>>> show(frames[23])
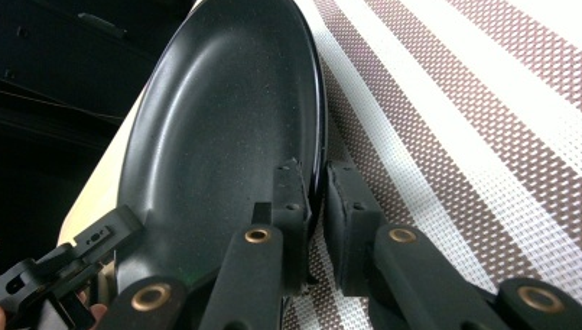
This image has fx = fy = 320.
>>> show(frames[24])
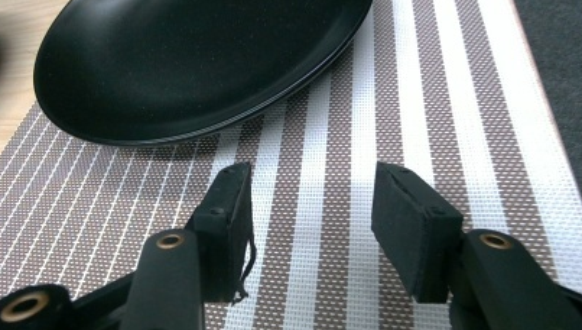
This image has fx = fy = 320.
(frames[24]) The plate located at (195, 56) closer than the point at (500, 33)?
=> no
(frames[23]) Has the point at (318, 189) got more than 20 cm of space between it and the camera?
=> no
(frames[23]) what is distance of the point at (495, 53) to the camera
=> Roughly 11.0 cm from the viewpoint.
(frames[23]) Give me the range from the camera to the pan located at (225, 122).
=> Maybe 20.5 cm.
